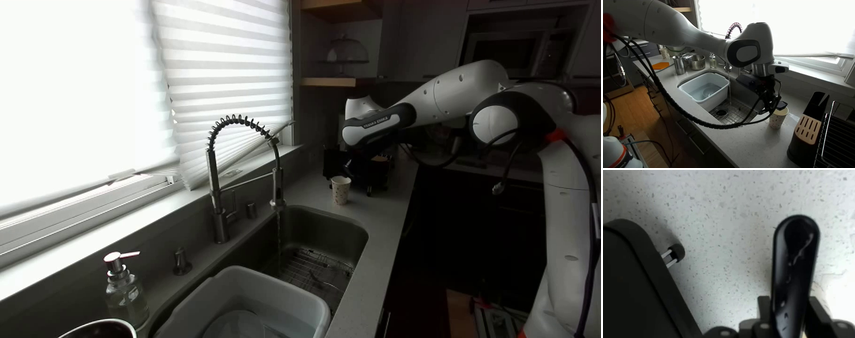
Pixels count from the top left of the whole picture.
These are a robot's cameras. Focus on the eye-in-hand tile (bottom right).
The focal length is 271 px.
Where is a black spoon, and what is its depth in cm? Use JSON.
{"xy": [794, 259], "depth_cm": 12.3}
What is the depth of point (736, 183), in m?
0.277
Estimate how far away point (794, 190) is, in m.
0.268
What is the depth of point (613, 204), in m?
0.319
